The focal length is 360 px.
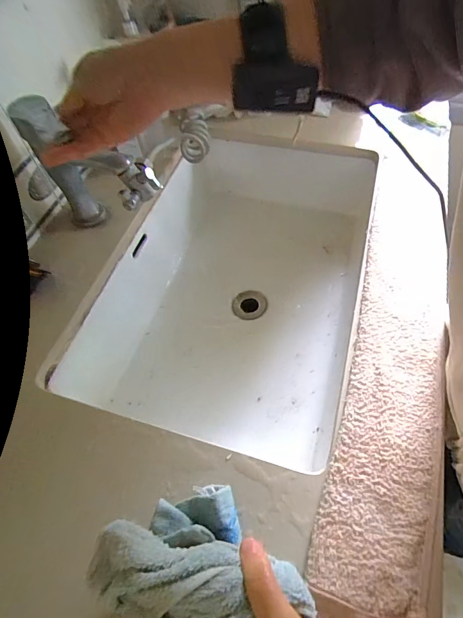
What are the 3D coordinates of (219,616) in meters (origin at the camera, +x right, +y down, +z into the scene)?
(-0.007, 0.195, 0.234)

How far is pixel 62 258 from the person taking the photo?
1.782ft

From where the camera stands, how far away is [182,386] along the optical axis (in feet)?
1.817

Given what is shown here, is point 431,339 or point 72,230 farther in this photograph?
point 72,230

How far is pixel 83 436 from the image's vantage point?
39.1 centimetres

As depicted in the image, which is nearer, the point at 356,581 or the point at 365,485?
the point at 356,581

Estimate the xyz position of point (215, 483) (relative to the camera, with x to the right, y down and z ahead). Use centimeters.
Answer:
(-1.5, 16.6, 34.8)

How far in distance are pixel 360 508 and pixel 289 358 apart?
0.859ft

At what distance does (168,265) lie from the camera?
0.638 m

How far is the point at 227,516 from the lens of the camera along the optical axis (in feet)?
1.021

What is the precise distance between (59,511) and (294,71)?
0.450 metres

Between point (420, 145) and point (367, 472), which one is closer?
point (367, 472)

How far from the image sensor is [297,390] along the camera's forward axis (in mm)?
529

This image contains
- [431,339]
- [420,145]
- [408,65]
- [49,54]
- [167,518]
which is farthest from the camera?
[420,145]

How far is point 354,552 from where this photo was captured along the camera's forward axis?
30.4cm

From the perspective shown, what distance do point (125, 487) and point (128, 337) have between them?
26.5cm

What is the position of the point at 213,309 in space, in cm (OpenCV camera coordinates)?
(-3.0, 0.0, 62.9)

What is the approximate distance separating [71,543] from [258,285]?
1.447 feet

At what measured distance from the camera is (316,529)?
0.315m

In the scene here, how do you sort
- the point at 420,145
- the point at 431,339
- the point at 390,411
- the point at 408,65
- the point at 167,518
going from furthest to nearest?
the point at 420,145
the point at 431,339
the point at 390,411
the point at 167,518
the point at 408,65

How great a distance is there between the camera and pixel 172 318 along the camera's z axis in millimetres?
615

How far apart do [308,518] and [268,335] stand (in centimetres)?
29.8

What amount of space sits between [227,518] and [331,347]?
31.2cm
